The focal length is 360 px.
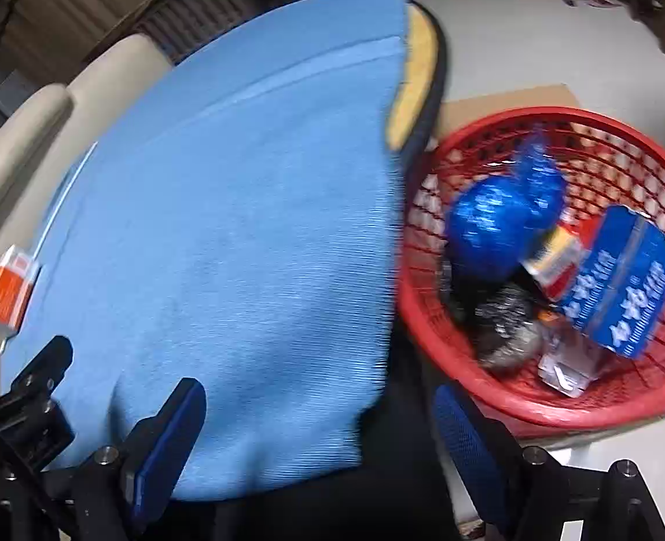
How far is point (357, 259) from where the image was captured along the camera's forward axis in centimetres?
18.1

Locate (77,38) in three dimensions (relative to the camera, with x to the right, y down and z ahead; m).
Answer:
(-2.519, -2.399, 2.317)

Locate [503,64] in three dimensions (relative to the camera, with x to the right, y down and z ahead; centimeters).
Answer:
(70.9, -84.7, 116.0)

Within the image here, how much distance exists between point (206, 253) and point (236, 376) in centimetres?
9.9

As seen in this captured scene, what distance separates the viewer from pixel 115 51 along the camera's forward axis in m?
0.798

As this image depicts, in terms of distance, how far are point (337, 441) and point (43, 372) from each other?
159 mm

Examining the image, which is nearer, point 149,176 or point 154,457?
point 154,457

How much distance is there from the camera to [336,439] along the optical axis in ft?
0.483

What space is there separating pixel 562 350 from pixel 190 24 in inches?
98.24

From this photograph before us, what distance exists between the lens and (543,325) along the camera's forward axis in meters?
0.241

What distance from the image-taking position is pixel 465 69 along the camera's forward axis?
124.1 centimetres

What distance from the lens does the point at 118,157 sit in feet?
1.678

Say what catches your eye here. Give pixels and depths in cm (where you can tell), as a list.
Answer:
- cloth (224, 236): 23.6 cm
- knotted blue bag (491, 219): 22.0 cm
- blue box (618, 282): 18.0 cm
- red plastic lattice basket (658, 398)

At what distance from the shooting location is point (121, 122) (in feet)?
2.229

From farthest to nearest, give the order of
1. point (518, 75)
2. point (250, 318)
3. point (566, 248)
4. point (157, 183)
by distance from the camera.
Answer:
point (518, 75) > point (157, 183) > point (566, 248) > point (250, 318)

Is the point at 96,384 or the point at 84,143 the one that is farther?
the point at 84,143

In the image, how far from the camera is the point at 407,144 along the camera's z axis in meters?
0.208

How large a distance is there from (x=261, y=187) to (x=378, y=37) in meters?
0.214
